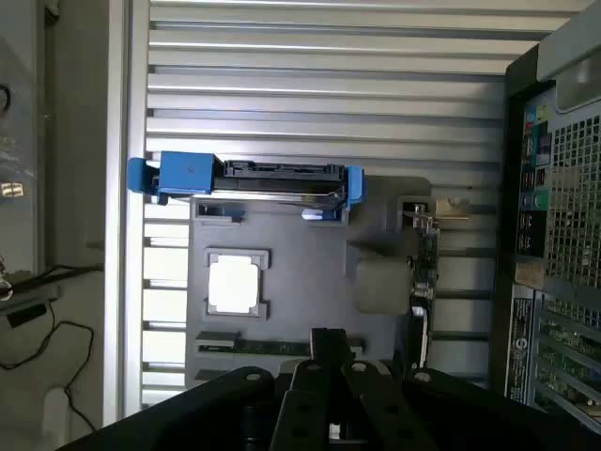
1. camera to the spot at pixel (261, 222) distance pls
33.4 centimeters
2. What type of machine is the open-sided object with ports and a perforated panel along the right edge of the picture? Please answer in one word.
Computer
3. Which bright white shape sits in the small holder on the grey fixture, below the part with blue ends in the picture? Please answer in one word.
Square
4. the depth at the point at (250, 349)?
33.4 centimeters
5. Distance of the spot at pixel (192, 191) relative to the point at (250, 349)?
19.9 centimeters
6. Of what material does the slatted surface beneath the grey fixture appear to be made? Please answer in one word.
Metal
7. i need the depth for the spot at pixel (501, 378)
32.5 centimeters
